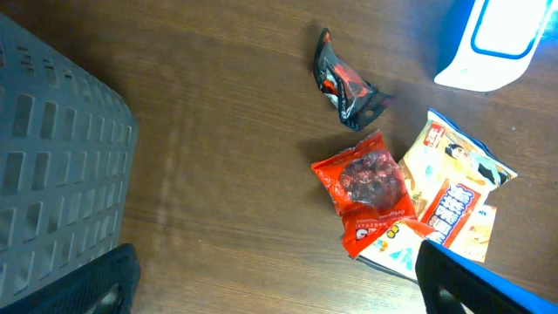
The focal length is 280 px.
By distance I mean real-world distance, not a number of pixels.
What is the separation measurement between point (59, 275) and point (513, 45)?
531mm

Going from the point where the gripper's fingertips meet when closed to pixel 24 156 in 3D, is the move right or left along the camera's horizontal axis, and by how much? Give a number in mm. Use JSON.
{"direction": "left", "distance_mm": 165}

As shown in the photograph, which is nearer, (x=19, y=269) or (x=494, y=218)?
(x=19, y=269)

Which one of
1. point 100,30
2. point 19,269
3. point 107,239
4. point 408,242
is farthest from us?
point 100,30

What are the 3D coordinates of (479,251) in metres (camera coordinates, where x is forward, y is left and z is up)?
(0.376, -0.268, -0.126)

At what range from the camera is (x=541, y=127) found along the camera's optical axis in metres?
0.403

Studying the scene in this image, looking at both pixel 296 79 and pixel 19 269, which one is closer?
pixel 19 269

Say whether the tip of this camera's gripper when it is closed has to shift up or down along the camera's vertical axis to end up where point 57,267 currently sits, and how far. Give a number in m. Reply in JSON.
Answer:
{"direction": "down", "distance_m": 0.059}

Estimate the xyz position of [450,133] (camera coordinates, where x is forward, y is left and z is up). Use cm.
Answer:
(33.7, -20.5, 2.9)

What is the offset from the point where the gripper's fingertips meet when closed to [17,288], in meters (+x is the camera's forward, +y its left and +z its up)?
(0.101, 0.182, -0.058)

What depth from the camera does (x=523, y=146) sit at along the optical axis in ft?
1.321

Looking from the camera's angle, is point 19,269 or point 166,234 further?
point 166,234

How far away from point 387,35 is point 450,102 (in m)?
0.131

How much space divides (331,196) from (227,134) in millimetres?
162

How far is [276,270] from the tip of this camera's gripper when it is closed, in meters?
0.322

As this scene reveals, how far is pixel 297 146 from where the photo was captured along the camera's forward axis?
0.393 m

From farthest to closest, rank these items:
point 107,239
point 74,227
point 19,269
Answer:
point 107,239
point 74,227
point 19,269

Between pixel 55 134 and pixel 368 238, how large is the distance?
31.0 centimetres

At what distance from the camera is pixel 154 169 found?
387 mm

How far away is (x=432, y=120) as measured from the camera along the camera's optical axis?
0.343m

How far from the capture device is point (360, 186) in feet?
1.123

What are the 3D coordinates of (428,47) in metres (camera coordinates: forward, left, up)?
(0.399, -0.212, 0.156)

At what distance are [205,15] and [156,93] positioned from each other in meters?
0.128

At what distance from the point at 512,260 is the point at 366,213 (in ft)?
0.838

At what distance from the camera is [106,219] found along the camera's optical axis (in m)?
0.312

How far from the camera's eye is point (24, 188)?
0.617ft

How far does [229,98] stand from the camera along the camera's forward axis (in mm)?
391
